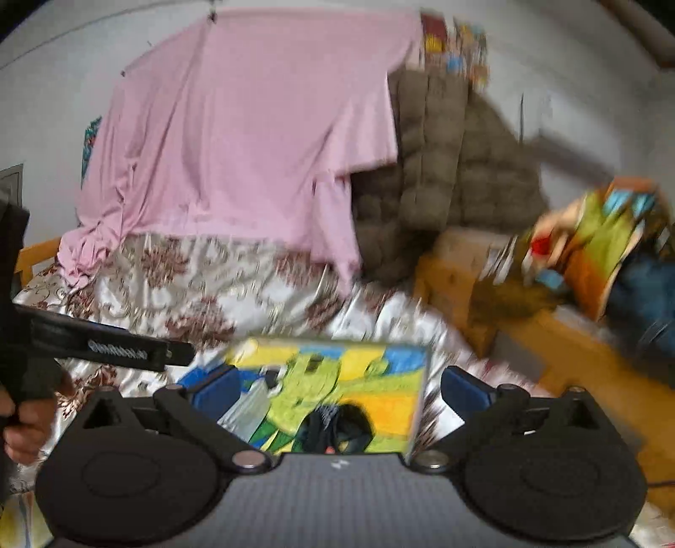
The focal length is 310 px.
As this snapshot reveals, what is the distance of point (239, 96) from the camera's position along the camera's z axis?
94.4 cm

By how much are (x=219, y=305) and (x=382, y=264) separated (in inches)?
16.36

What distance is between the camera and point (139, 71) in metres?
0.842

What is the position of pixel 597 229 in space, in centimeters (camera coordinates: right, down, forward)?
(34.2, -8.5, 31.0)

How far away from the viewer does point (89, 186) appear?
89.4 cm

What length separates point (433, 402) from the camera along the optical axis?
1.211 feet

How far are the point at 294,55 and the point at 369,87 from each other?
0.436 meters

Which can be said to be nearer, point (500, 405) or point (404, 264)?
point (500, 405)

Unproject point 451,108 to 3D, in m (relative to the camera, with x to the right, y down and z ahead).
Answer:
(0.277, -0.470, 0.660)

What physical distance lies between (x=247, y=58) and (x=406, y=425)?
1283mm

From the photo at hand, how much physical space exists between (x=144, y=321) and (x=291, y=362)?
1.136 feet

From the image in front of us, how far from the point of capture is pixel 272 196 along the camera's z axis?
3.424ft

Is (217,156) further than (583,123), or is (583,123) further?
(583,123)

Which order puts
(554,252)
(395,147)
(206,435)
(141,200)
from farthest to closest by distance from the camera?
1. (141,200)
2. (395,147)
3. (554,252)
4. (206,435)

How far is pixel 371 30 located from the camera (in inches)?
37.75

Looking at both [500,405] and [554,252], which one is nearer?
[500,405]

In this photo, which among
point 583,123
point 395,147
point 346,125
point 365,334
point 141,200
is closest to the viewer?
point 365,334

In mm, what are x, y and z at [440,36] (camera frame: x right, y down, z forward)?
(443, -1164, 1007)

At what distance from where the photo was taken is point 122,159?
0.922 metres

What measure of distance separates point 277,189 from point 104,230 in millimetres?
644

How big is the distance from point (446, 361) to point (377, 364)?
10.9cm

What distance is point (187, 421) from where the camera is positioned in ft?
0.221

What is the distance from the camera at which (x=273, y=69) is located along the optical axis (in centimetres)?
94.2
